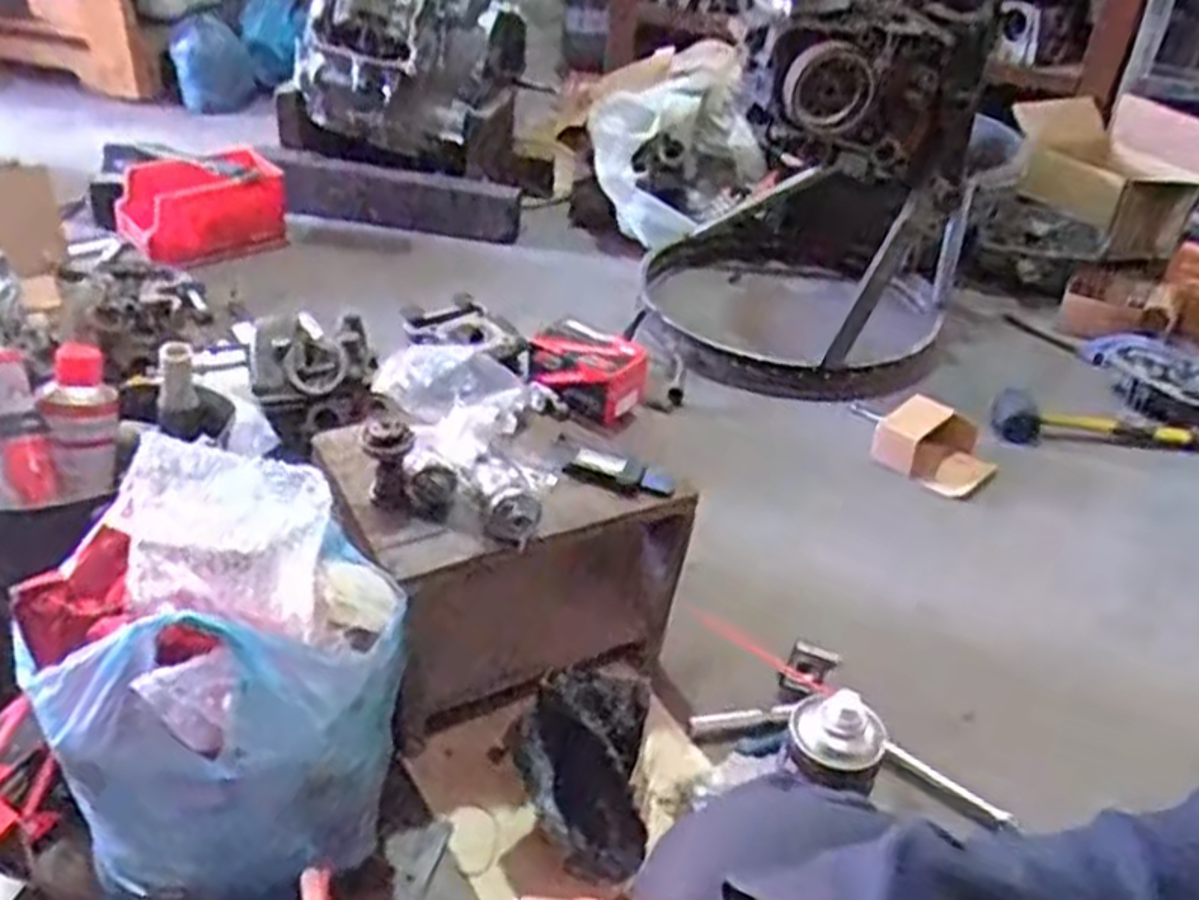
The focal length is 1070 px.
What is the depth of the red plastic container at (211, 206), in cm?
168.3
